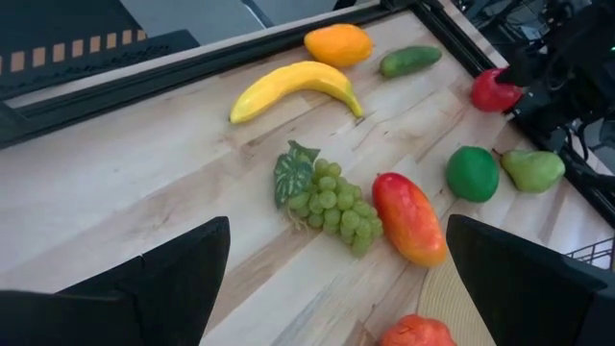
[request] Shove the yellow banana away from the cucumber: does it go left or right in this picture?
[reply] left
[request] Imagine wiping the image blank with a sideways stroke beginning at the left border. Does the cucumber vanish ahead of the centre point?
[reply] no
